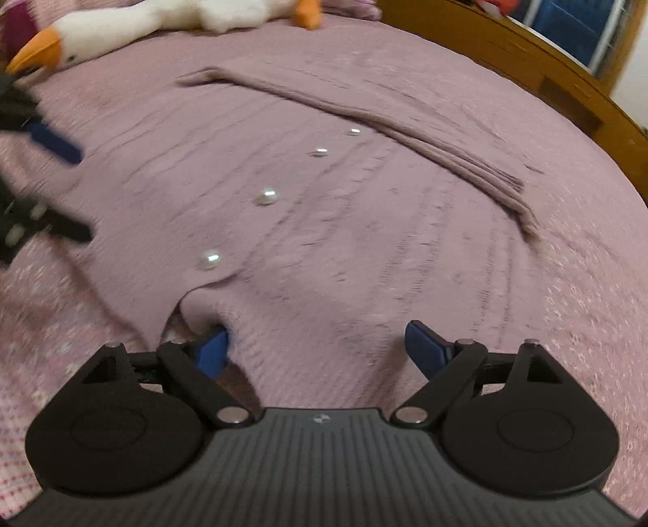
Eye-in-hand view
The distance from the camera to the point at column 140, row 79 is 315 millimetres.
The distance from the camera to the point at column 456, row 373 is 72 millimetres.
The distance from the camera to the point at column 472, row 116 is 440 millimetres.
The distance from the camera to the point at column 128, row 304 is 142 millimetres.
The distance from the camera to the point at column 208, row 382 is 67 millimetres.
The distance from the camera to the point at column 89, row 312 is 144 millimetres.
